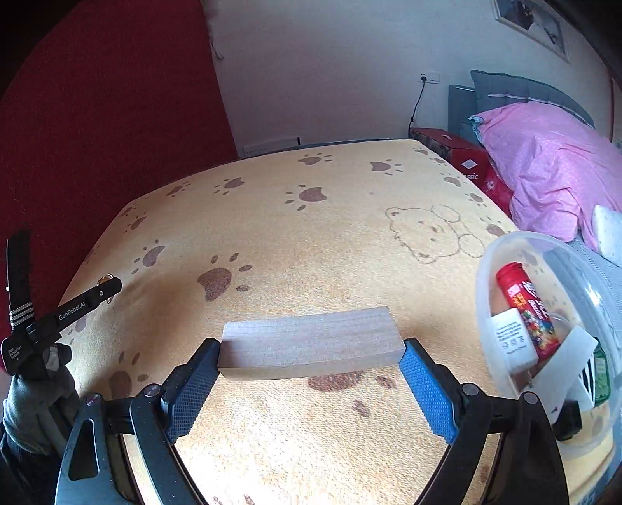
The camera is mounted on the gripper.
How far off is the surface at (295, 407) from whoever took this picture, in centimeters? Answer in a sentence.
From the viewpoint of this photo, the surface at (295, 407) is 14.3 cm away.
Guess how far the surface at (181, 419) is from the lens. [centimeters] Answer in a sentence.
In camera coordinates, the surface at (181, 419) has a depth of 6.4 cm.
Range to the surface at (425, 446), in centimeters? Answer in a sentence.
From where the picture was taken, the surface at (425, 446) is about 11.0 cm away.
